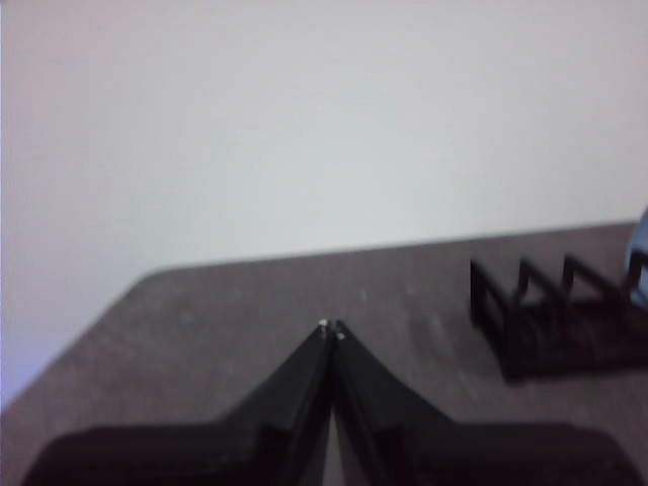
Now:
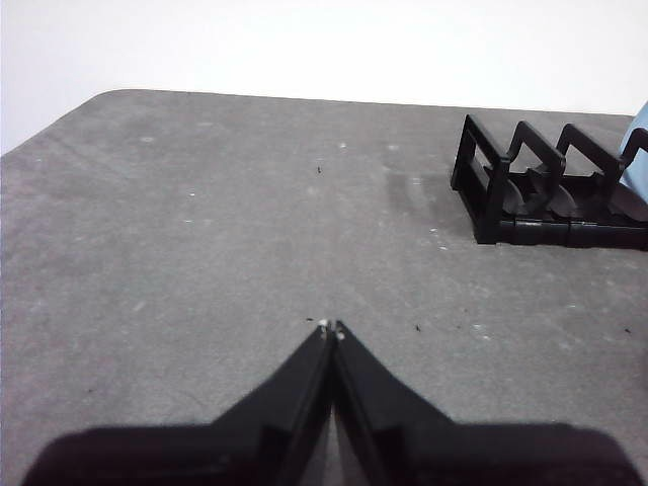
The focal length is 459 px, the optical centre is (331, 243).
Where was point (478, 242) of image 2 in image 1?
[506, 382]
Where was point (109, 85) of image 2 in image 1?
[151, 266]
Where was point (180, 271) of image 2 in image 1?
hidden
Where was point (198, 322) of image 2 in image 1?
out of view
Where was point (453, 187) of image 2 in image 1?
[473, 326]
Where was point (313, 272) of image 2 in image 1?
hidden
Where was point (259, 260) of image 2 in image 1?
hidden
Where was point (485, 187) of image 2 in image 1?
[501, 326]
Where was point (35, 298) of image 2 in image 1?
out of view
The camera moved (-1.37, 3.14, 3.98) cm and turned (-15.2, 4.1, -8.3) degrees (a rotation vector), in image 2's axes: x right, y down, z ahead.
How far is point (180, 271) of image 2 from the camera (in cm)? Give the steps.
Same point in image 1: hidden, so can't triangulate
Depth ≈ 34.3 cm
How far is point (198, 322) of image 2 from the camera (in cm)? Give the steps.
Same point in image 1: out of view, so can't triangulate
Depth ≈ 30.0 cm
